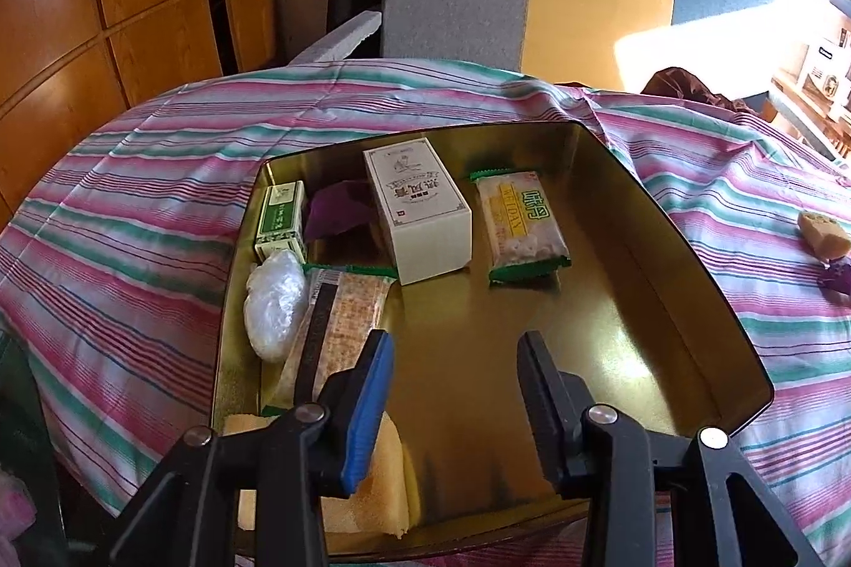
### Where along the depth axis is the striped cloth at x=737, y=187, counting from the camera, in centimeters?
~36.1 centimeters

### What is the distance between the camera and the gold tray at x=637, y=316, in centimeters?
~24.0 centimeters

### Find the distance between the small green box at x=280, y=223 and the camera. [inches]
~10.1 inches

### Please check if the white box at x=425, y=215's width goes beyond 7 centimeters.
No

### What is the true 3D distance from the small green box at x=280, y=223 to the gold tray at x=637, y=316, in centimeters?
~26.0 centimeters

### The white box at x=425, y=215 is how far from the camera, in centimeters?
~23.1 centimeters

